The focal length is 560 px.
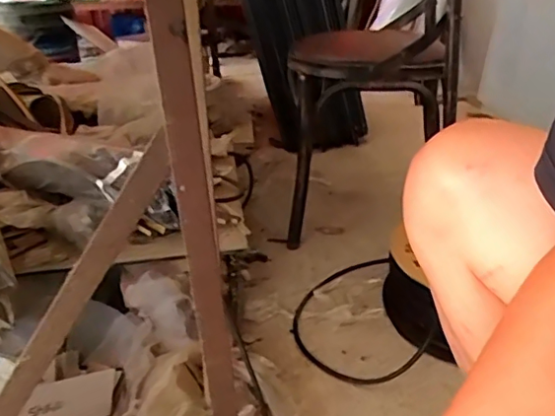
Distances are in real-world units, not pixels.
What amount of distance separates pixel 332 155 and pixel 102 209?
1.214 m

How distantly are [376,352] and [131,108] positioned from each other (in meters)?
0.849

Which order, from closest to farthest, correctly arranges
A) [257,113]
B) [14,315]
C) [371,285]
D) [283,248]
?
1. [14,315]
2. [371,285]
3. [283,248]
4. [257,113]

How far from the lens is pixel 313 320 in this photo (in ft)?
3.570

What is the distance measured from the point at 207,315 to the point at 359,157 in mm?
1519

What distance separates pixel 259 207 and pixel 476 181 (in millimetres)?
1200

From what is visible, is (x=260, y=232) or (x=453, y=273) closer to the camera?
(x=453, y=273)

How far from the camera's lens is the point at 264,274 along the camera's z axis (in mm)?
1284

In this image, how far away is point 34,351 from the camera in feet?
1.919

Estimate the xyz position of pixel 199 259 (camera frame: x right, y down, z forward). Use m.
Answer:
(-0.075, 0.052, 0.565)

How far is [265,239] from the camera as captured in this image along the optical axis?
144.4 cm

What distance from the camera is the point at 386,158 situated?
2.018 meters

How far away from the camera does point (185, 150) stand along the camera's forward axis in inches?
20.26

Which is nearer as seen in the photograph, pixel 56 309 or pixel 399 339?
pixel 56 309

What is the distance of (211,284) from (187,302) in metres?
0.449

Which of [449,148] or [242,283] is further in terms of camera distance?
[242,283]

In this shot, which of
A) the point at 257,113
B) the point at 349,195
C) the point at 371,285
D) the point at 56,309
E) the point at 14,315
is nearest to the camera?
the point at 56,309

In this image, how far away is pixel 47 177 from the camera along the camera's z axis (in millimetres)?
974

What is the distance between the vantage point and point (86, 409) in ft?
2.711

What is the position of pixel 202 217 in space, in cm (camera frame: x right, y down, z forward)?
(-7.0, 1.0, 55.1)

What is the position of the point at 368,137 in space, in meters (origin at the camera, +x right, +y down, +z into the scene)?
(0.337, -0.258, 2.044)

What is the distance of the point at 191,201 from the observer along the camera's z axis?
1.764ft

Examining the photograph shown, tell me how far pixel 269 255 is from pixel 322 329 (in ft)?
1.126
